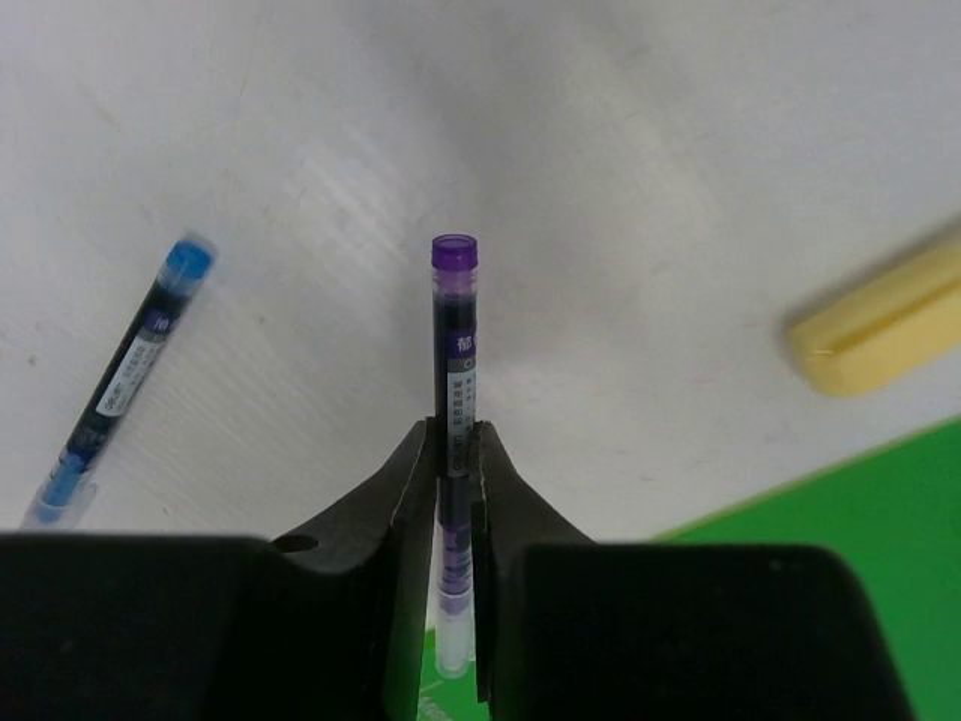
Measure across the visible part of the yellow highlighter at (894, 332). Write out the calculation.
Physical size ≈ 2.3 cm
Endpoints: (868, 284), (913, 367)
Size in pixels = √((913 - 868)² + (367 - 284)²) = 94 px
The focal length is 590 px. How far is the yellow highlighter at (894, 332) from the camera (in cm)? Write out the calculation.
Depth = focal length × physical size / size in pixels = 590 × 2.3 / 94 = 14.4 cm
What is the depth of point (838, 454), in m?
0.177
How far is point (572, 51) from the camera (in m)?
0.128
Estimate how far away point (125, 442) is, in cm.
18.3
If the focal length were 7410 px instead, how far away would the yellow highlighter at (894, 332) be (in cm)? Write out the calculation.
Depth = focal length × physical size / size in pixels = 7410 × 2.3 / 94 = 181.3 cm
